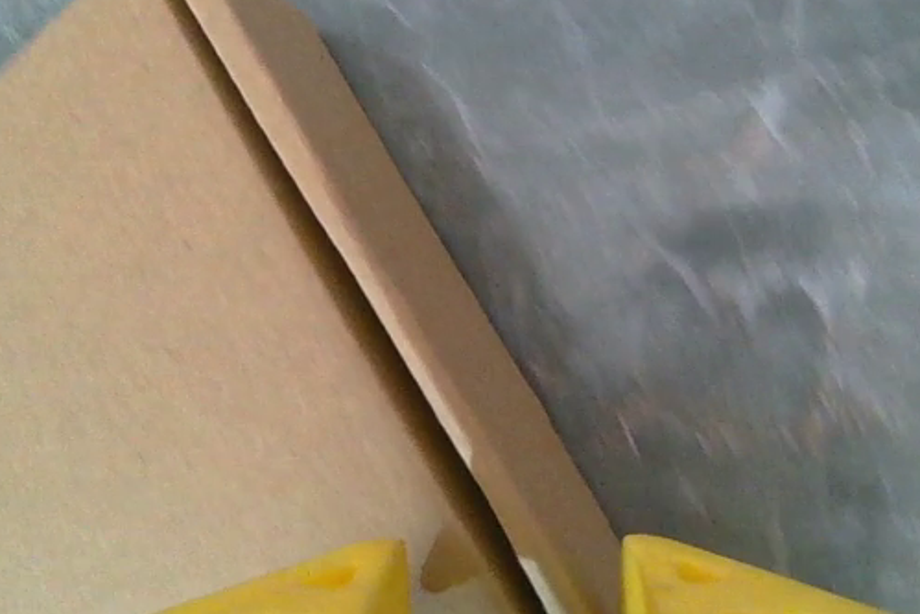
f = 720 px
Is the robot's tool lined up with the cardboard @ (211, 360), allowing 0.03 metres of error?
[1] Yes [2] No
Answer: 2
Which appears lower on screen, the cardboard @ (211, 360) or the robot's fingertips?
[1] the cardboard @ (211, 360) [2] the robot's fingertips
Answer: 2
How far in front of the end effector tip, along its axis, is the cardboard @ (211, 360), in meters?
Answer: 0.024 metres
